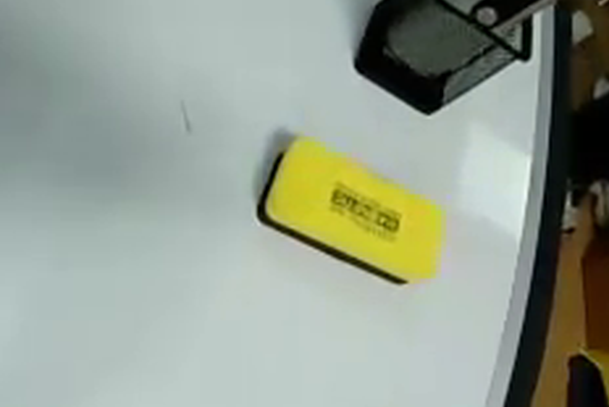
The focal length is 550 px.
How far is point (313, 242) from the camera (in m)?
0.30
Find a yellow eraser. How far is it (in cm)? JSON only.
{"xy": [321, 200], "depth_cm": 29.9}
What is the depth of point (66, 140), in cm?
29.1
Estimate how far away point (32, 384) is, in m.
0.23
